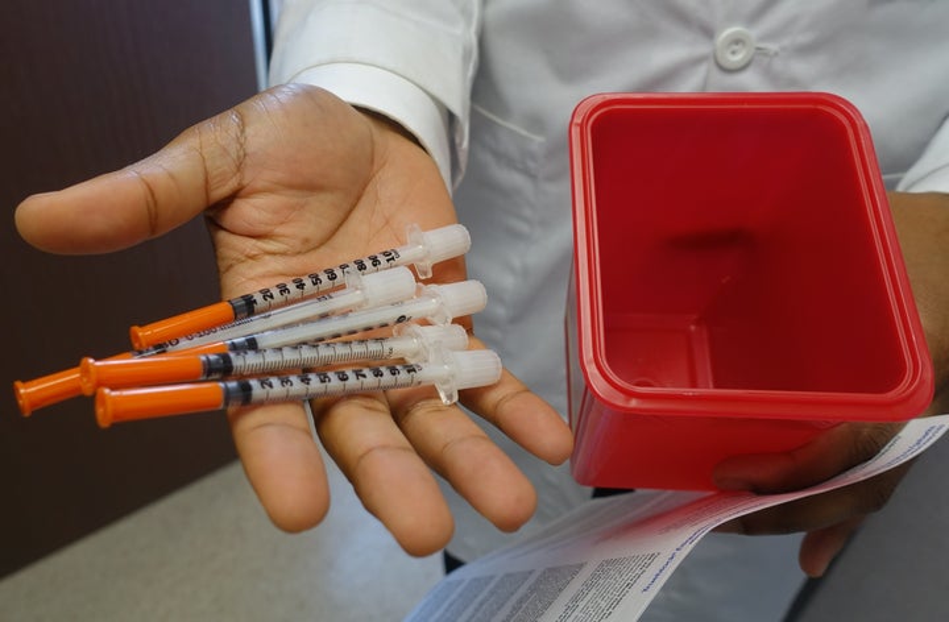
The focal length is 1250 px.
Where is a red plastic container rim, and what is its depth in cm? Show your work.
Position in the image: (741, 398)
Endpoints: (572, 166), (925, 406)
Size in pixels = sqrt((925 - 572)**2 + (406 - 166)**2) = 427 px
True size ~ 13.0 cm
Distance = focal length * true size / size in pixels = 1250 * 13.0 / 427 = 38.1 cm
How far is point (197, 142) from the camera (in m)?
0.413
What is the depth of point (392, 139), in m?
0.466
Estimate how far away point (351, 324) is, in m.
0.423
